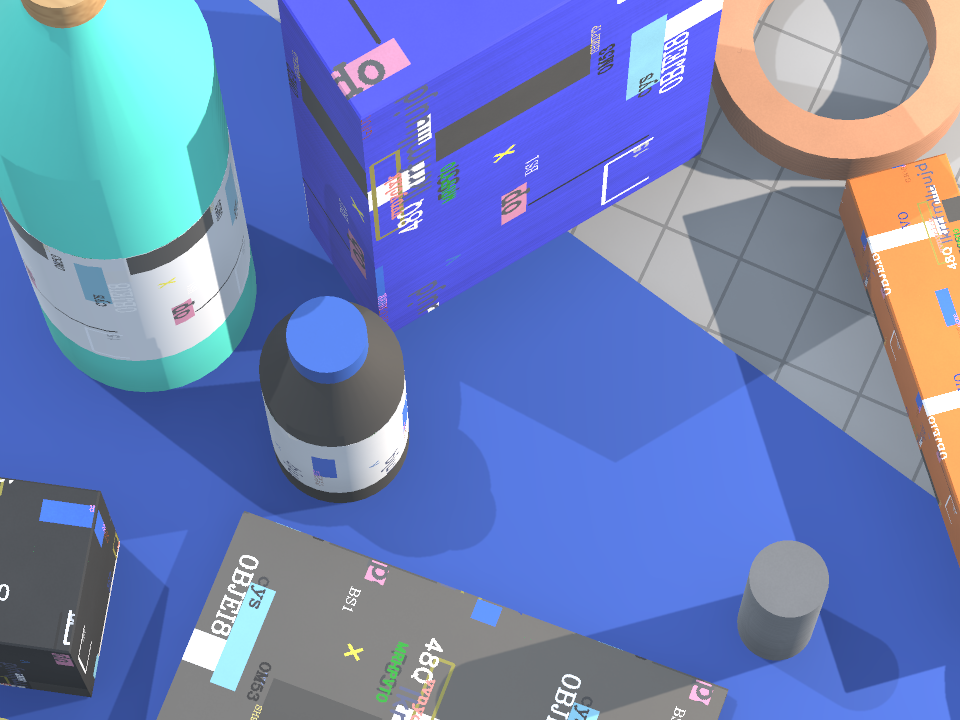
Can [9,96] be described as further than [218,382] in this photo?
No

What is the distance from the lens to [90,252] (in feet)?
4.09

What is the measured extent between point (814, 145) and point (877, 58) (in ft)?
0.20

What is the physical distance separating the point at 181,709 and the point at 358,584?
85 millimetres

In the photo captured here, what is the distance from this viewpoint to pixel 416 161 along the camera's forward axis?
1252 millimetres

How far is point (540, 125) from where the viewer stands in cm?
129.4

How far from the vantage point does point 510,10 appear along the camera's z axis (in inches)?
47.21

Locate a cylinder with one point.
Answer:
[782,599]

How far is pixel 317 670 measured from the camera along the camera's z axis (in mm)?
1353

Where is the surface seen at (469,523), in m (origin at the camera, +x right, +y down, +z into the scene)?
(-0.004, 0.066, 1.383)

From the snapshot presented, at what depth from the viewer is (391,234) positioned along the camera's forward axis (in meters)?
1.30

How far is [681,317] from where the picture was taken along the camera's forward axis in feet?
4.63

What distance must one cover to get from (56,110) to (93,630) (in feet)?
0.86

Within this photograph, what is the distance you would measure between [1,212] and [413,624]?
9.75 inches

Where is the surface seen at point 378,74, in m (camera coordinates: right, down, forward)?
(-0.035, -0.099, 1.192)

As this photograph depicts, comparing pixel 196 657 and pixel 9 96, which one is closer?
pixel 9 96

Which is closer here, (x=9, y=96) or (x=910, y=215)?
(x=9, y=96)

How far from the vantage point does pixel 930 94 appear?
4.650 feet
